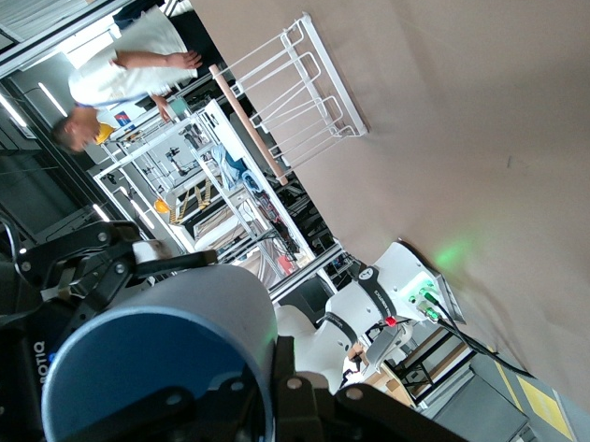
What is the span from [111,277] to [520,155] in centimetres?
41.3

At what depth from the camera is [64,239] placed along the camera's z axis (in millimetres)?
225

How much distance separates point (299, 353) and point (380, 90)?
575mm

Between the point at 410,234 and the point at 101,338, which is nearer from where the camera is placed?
the point at 101,338

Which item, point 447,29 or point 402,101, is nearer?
point 447,29

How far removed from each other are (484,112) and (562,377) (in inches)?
19.87

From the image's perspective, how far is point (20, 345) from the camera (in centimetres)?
21.5

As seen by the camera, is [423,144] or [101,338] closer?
[101,338]

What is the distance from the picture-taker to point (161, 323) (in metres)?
0.18

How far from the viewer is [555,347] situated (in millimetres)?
566

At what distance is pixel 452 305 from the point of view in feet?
2.80

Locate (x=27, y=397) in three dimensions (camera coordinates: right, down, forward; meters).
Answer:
(-0.156, 0.103, 0.210)

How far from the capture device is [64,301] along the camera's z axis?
0.751 feet

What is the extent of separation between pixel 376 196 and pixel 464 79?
1.560 ft

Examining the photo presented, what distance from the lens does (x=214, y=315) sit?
0.13 m

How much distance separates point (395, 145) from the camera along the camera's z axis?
62.5cm

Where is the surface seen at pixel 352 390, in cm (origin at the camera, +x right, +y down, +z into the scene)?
(1.7, 5.2, 10.9)
